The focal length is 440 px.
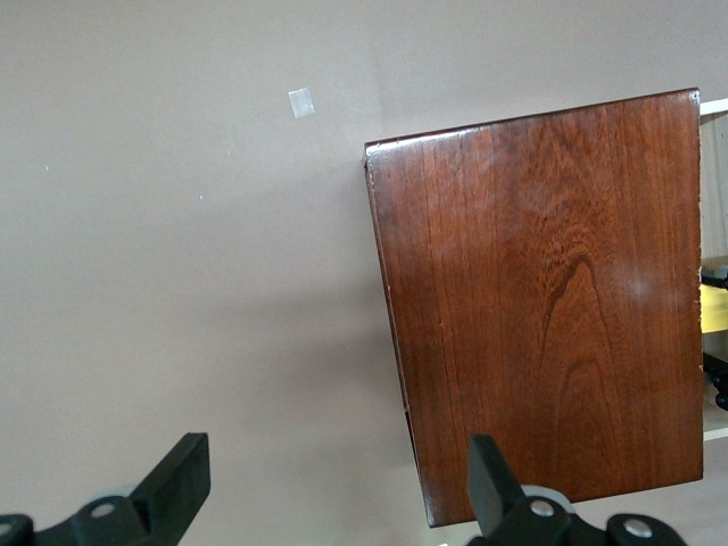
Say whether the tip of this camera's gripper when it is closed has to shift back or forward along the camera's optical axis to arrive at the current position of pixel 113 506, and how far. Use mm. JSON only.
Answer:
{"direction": "back", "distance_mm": 57}

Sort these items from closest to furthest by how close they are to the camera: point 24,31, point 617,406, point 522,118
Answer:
point 522,118, point 617,406, point 24,31

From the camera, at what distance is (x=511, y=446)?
0.384 meters

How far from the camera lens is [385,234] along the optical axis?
0.344 meters

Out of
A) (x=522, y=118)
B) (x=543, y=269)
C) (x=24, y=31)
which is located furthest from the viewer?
(x=24, y=31)

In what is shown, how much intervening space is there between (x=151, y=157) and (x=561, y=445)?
0.532m

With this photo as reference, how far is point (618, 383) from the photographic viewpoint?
0.376 meters

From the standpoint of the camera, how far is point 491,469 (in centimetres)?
12.3

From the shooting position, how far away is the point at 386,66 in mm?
509

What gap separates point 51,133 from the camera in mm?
508

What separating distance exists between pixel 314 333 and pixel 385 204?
27.6 centimetres

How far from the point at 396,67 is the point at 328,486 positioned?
0.553 m

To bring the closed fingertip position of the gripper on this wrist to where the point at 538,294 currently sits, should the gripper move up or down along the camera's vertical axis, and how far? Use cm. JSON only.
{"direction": "up", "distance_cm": 4.9}

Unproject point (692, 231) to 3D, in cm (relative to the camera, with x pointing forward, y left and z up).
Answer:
(35.1, -26.1, 3.7)

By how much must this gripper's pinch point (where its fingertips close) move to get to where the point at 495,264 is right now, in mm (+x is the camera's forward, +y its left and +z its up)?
(186, -112, 73)

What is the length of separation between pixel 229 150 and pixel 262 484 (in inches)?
17.56

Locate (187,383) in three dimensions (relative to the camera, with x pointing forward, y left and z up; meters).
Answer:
(0.576, 0.237, -0.139)

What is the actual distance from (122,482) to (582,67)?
0.800 metres

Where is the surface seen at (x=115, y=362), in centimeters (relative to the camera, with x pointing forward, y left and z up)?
(56.7, 32.7, -10.9)

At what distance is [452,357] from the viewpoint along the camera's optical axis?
366mm

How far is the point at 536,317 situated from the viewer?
36.1cm

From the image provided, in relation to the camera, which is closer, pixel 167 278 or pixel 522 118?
pixel 522 118

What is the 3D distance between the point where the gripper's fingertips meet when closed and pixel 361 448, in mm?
472

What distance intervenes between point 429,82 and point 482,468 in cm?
48.1

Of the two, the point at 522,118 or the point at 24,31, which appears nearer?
the point at 522,118

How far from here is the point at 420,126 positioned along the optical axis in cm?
52.4

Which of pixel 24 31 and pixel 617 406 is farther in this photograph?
pixel 24 31
